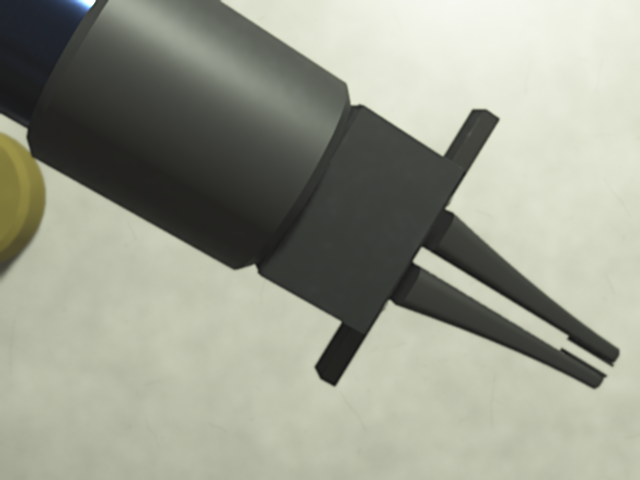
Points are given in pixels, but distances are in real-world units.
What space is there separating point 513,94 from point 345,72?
0.342 ft

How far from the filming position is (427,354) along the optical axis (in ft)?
1.564

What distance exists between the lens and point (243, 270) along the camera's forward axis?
1.565ft

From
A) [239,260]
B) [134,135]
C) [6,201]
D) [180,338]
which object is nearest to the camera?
[134,135]

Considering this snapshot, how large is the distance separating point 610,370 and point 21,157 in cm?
37.1

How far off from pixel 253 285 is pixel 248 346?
0.122 ft

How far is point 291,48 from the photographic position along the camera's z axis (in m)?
0.207

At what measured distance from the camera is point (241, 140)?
18.7 centimetres

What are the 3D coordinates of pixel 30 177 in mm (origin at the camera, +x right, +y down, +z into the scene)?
(-166, -36, 450)

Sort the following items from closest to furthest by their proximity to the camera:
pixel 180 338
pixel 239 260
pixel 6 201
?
pixel 239 260 → pixel 6 201 → pixel 180 338

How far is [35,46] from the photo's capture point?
18.1 cm

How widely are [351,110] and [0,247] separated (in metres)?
0.307

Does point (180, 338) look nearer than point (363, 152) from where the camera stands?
No

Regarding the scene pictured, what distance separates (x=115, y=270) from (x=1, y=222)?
0.233 ft

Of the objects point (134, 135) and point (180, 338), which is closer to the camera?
point (134, 135)

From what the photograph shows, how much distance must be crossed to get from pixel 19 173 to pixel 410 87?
23.5cm

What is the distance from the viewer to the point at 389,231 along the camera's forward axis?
0.680ft

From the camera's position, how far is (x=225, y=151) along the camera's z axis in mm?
187

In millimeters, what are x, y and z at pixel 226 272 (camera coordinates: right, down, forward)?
(-57, 20, 477)

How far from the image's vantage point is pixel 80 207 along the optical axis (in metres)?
0.477

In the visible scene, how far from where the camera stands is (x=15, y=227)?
0.443 metres

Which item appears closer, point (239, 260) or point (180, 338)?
point (239, 260)

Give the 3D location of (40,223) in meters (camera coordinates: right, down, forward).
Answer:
(-0.168, -0.010, 0.472)
